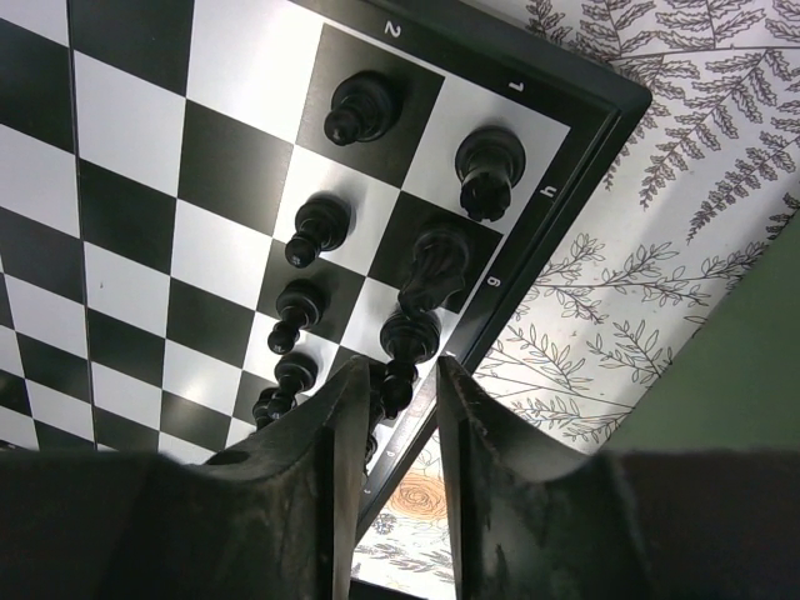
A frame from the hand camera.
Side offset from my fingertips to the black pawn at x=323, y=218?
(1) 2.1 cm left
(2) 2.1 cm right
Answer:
1
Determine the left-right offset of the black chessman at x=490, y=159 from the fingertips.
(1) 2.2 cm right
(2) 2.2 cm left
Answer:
1
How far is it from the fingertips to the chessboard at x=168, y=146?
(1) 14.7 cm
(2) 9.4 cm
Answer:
2
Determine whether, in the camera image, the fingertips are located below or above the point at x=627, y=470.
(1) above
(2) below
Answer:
1
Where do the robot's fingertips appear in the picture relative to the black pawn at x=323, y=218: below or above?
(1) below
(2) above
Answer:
1
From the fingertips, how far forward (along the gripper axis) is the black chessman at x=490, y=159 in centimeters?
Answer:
2.1 cm
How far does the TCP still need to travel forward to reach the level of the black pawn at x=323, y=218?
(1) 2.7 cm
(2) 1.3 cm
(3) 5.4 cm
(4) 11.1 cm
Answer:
1
